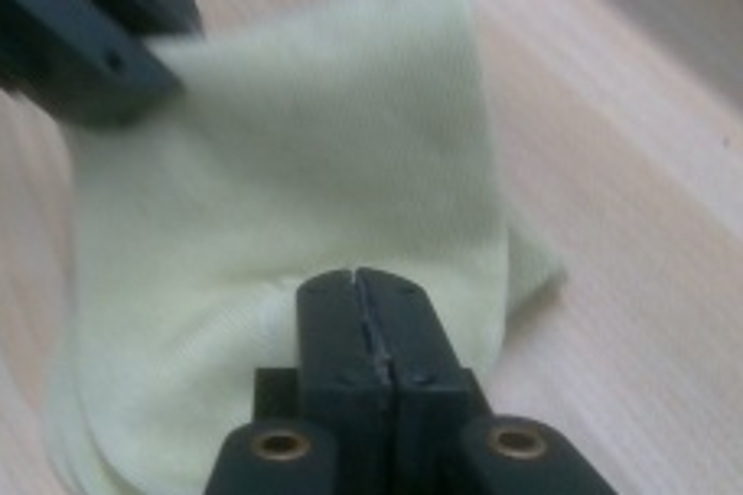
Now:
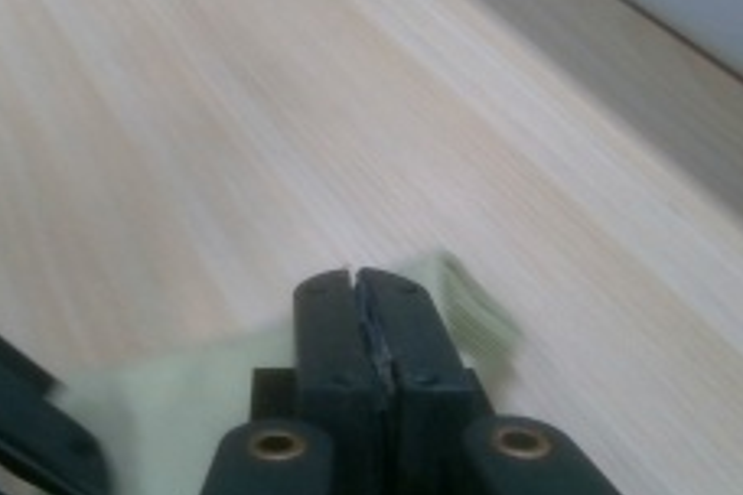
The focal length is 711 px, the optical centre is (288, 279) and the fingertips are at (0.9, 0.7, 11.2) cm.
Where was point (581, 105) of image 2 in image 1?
[629, 37]
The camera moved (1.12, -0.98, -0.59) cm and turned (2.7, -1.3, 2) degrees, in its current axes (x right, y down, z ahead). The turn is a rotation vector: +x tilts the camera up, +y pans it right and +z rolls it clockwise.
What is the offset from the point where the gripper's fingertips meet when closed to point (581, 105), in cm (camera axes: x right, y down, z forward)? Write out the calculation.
Same point in image 1: (629, 37)
Lens distortion: small
With the camera's turn undone = (629, 37) rotated by (-2.7, 1.3, -2) degrees = (636, 59)
Shift in x = 636 − 581 = 55 px
Pixels from centre = 636 − 288 = 348 px
Depth = (focal length × move right − pixels from centre × move ahead) ÷ shift = (711 × 1.12 − 348 × (-0.59)) ÷ 55 = (796.32 − (-205.32)) ÷ 55 = 1001.64 ÷ 55 = 18.2 cm
Right of the camera = (x − centre x) × depth ÷ focal length = (581 − 288) × 18.2 ÷ 711 = 7.5 cm
Down from the camera = (y − centre y) × depth ÷ focal length = (105 − 279) × 18.2 ÷ 711 = -4.5 cm
From the fingertips = (right, down, depth) − fingertips = (7.5, -4.5, 18.2) − (0.9, 0.7, 11.2) = (6.6, -5.2, 7.0) cm
Would closing now pinch that exact spot? no
